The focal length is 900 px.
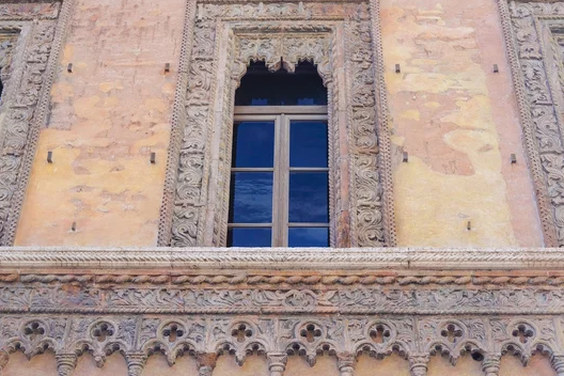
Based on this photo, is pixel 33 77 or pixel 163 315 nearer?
pixel 163 315

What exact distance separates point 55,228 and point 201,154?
106 centimetres

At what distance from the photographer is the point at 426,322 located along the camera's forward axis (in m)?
4.96

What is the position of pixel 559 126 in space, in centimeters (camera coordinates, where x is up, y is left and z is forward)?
(41, -186, 602)

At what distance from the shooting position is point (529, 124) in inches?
238

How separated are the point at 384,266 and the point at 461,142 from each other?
1346 mm

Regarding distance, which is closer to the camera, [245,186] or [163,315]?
[163,315]

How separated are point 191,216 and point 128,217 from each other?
41 cm

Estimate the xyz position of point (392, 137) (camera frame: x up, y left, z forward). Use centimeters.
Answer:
(34, -75, 605)

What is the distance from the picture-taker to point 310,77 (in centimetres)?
675

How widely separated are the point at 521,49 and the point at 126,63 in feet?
9.40

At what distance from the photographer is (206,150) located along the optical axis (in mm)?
6002

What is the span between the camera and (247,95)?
21.9 ft

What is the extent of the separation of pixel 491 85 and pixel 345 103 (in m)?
1.05

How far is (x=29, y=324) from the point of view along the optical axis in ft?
16.4

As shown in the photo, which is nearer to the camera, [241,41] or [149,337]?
[149,337]

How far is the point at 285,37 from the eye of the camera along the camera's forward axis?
262 inches

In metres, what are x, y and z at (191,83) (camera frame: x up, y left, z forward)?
(0.74, 0.64, 6.37)

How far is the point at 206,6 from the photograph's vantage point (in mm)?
6867

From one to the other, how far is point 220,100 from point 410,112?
1.32m

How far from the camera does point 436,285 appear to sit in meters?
5.08
